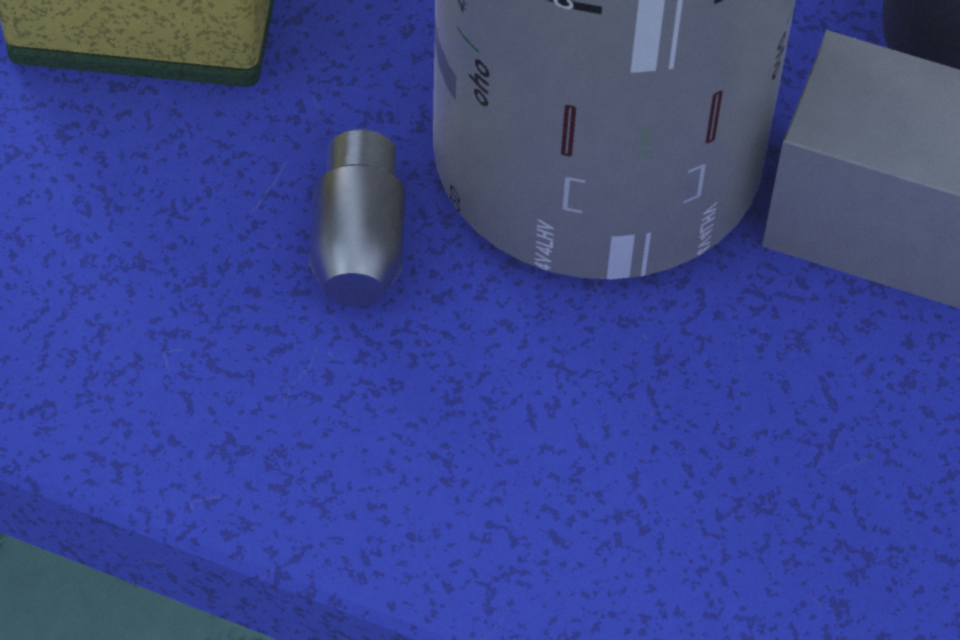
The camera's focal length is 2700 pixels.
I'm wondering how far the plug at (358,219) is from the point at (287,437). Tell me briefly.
Roughly 0.050m.
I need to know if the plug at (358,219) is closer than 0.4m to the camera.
No
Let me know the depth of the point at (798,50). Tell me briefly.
0.643m.
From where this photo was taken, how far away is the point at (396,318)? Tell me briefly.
The camera is 0.599m from the point at (396,318).
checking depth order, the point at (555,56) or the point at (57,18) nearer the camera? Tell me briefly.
Going with the point at (555,56).
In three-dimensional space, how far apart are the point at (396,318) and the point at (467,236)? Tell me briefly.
0.027m
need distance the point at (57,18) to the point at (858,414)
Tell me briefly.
Approximately 0.202m.
